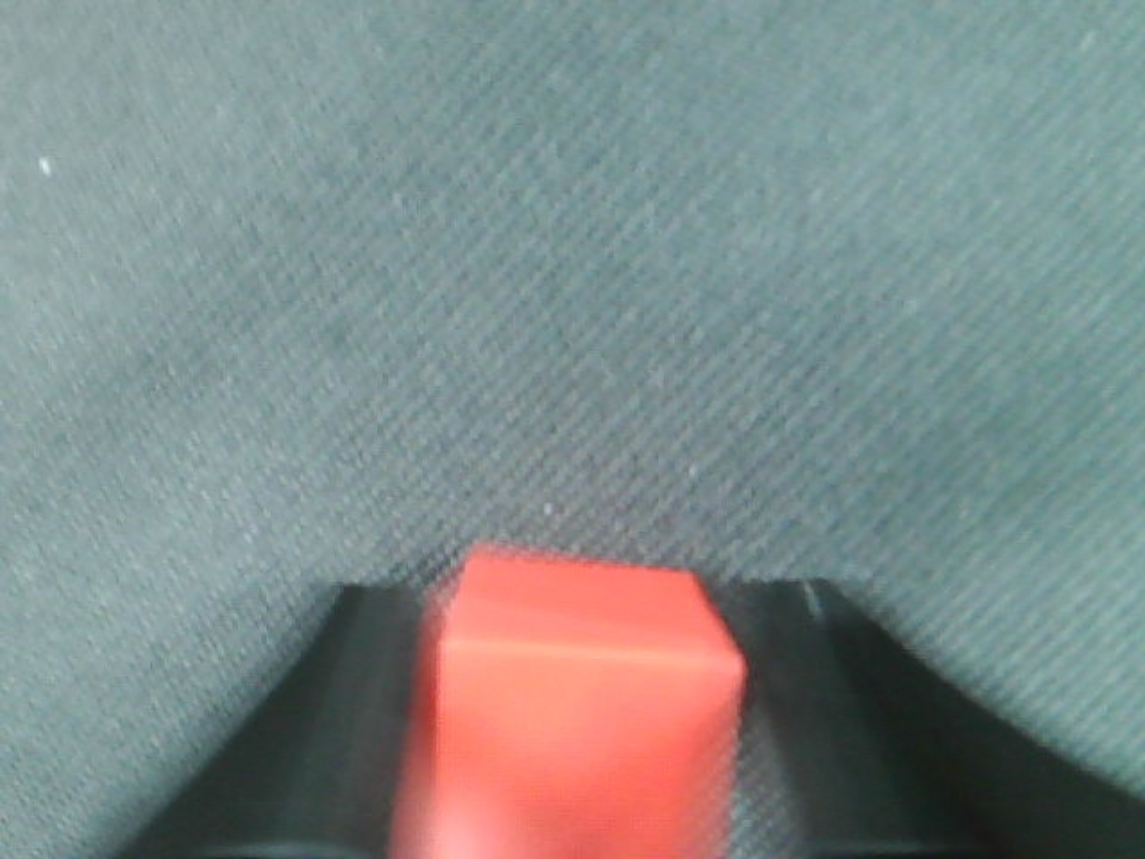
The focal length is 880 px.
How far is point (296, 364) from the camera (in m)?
0.131
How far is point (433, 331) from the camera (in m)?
0.130
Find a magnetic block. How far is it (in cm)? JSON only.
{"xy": [582, 680], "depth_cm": 9.3}
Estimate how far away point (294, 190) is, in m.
0.130
